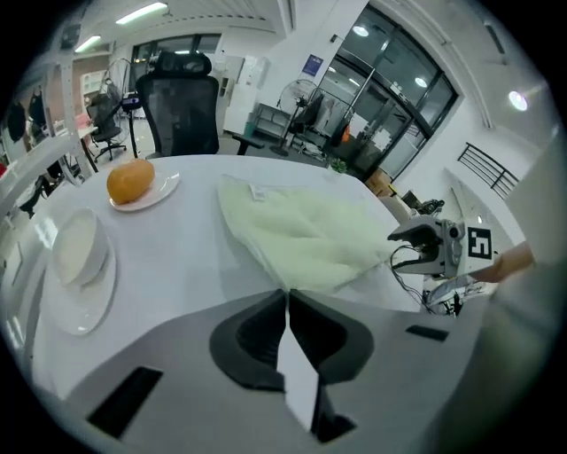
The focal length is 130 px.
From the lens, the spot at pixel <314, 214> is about 31 centimeters away.
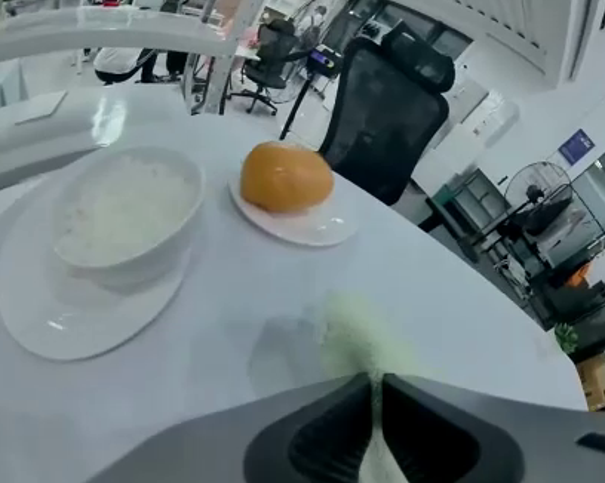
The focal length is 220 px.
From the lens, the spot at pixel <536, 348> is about 26 centimeters away.
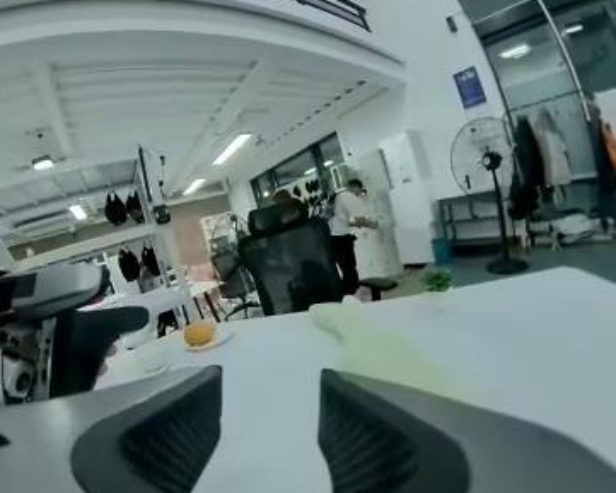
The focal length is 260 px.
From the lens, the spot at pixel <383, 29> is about 296 centimeters away.
